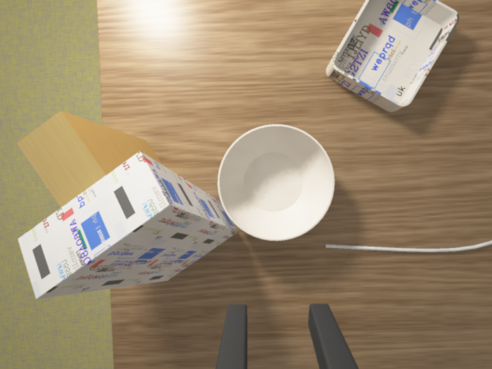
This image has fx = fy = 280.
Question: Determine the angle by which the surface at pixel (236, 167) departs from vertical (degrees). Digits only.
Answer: 45

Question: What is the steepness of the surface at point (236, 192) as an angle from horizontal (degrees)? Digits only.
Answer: 44

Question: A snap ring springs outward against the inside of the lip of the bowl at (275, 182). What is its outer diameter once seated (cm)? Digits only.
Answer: 12.7

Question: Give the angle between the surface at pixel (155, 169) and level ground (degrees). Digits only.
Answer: 90

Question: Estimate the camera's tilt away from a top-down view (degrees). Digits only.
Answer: 2

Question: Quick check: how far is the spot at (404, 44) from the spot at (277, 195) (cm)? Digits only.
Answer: 24.4

